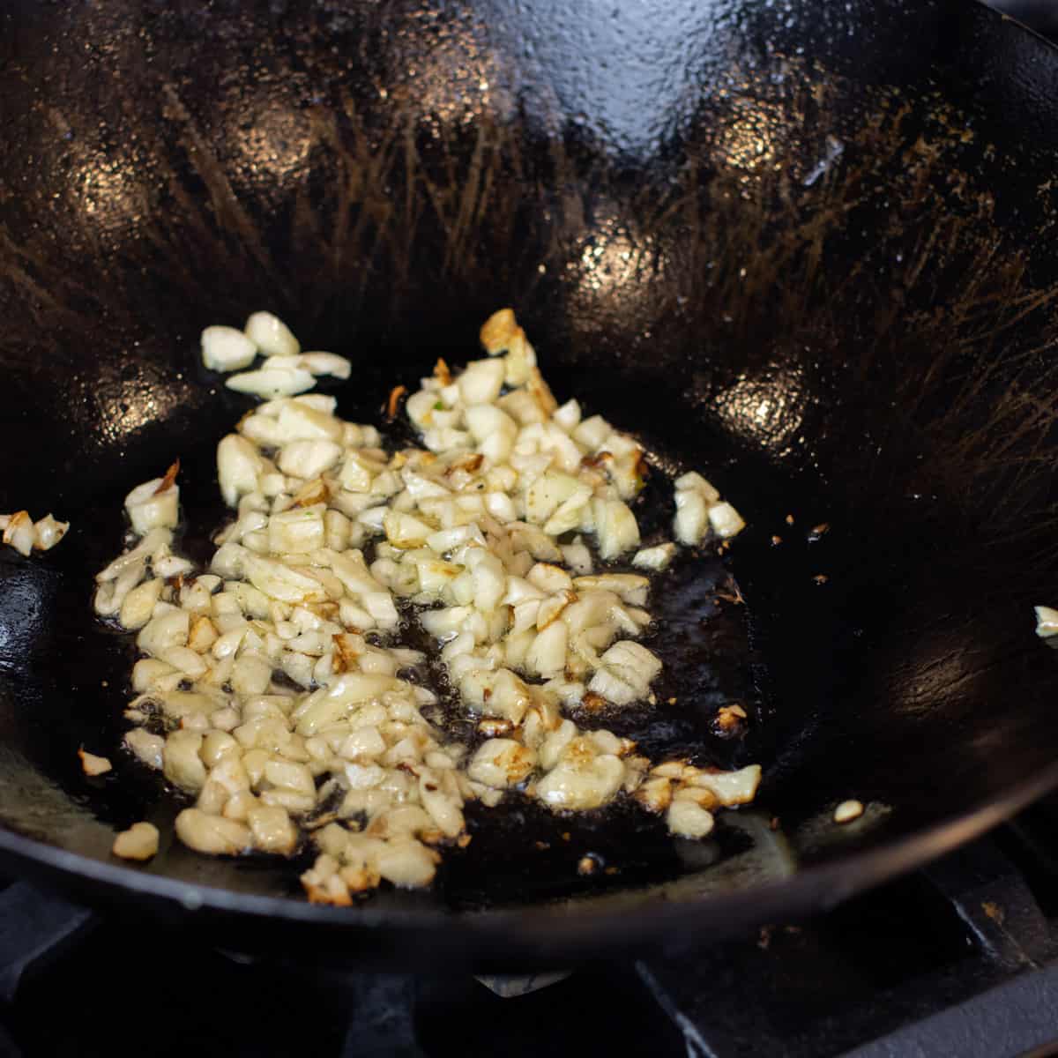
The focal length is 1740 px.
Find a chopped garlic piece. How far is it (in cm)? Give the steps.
Location: (273, 379)
Edge pixels: (224, 383), (312, 376)
Apparent size = sqrt((312 - 224)^2 + (383 - 376)^2) = 88 px
True size ≈ 1.7 cm
Depth = focal length * true size / apparent size = 1740 * 1.7 / 88 = 33.6 cm
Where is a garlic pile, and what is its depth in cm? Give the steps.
Location: (376, 562)
Edge pixels: (137, 689), (741, 525)
Apparent size = sqrt((741 - 137)^2 + (689 - 525)^2) = 626 px
True size ≈ 10.7 cm
Depth = focal length * true size / apparent size = 1740 * 10.7 / 626 = 29.7 cm
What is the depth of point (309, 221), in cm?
35.3
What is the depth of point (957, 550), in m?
0.301
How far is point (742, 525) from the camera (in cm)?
32.6
